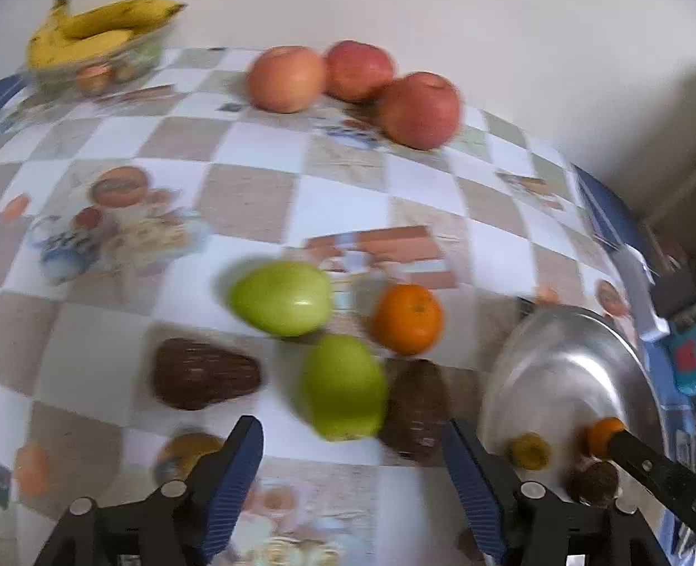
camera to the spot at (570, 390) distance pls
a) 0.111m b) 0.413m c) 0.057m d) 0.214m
d)
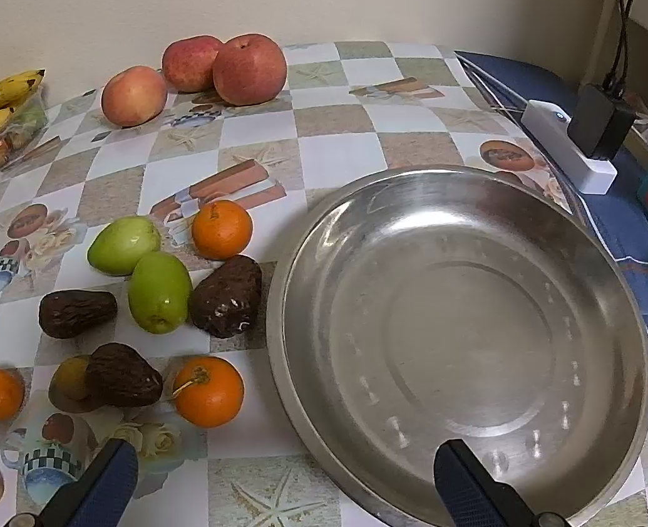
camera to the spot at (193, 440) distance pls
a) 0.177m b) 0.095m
a)
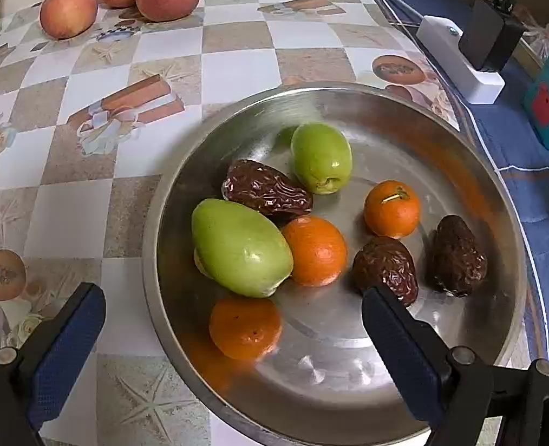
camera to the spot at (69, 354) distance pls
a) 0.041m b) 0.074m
b)
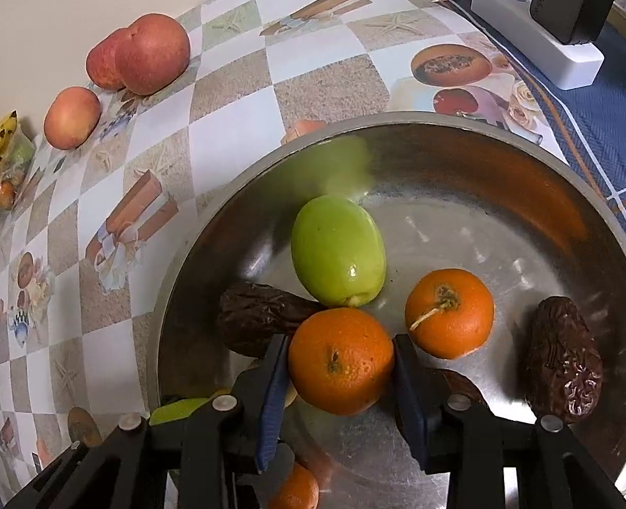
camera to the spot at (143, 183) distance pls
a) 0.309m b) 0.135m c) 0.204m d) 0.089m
c)
